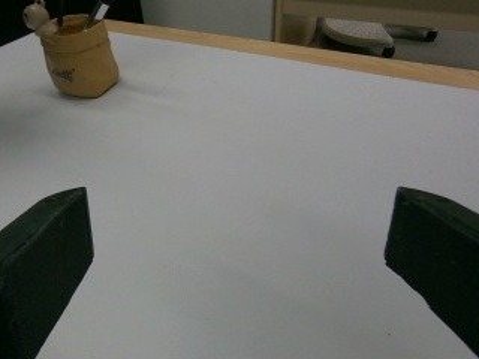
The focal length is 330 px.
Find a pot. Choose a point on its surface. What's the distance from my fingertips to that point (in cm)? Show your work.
Where the fingertips would meet: at (234, 198), depth ≈ 11.2 cm
Pot: at (80, 59), depth ≈ 36.4 cm
Ahead = object depth − fingertip depth = 36.4 − 11.2 = 25.2 cm
Right of the fingertips ≈ -15.4 cm
Down from the fingertips ≈ -14.2 cm
Straight-line distance = √(ahead² + right² + down²) = √(25.2² + (-15.4)² + (-14.2)²) = 32.8 cm
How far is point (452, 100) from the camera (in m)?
0.33
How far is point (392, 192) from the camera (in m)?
0.25
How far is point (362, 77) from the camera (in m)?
0.38
